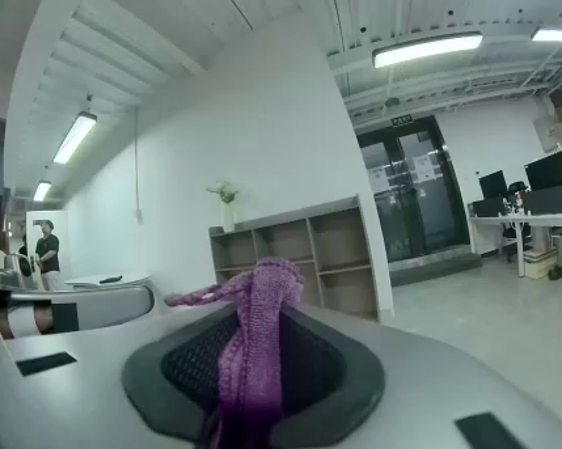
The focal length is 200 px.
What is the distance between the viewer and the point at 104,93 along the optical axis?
49.87 inches

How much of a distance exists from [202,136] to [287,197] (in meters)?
0.827

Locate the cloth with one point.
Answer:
[248, 371]

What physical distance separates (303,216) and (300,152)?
385 millimetres

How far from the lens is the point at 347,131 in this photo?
984 mm

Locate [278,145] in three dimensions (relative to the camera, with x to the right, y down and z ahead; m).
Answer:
(-0.010, -0.467, 1.119)

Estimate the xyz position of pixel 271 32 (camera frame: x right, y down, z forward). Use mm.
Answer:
(-32, -1450, 1100)

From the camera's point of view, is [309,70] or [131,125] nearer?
[309,70]

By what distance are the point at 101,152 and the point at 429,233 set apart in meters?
5.243

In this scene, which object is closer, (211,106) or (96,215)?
(211,106)

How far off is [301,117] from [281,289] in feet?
3.851

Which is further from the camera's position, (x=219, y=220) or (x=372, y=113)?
(x=372, y=113)

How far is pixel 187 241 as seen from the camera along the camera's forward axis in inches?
54.36

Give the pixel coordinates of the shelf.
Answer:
(298, 255)

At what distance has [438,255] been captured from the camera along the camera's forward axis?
114.86 inches

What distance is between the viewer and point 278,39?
1086mm

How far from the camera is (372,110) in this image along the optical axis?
282.2cm

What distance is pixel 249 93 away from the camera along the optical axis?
117.3 cm

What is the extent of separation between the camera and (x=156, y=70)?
1.284 meters
